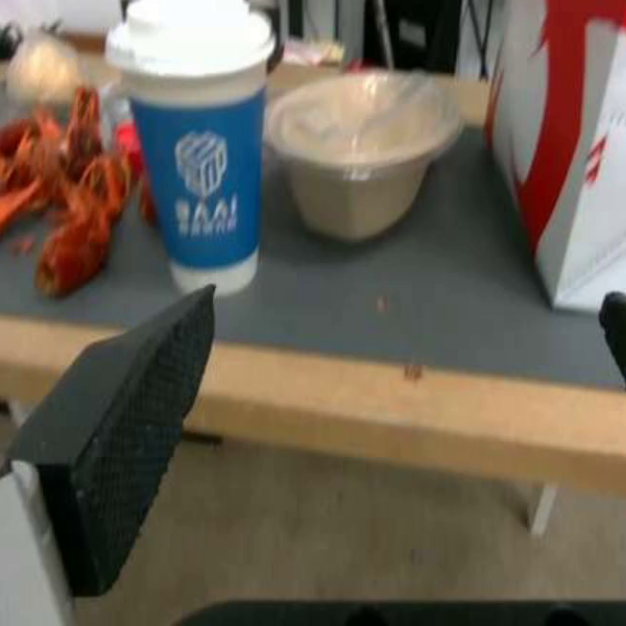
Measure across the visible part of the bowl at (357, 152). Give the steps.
Actual size ≈ 14.8 cm
Edge pixels: (290, 183), (457, 106)
Size in the image = √((457 - 290)² + (183 - 106)²) = 184 px
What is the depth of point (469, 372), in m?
0.255
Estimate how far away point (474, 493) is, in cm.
116.6
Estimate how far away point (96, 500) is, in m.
0.071
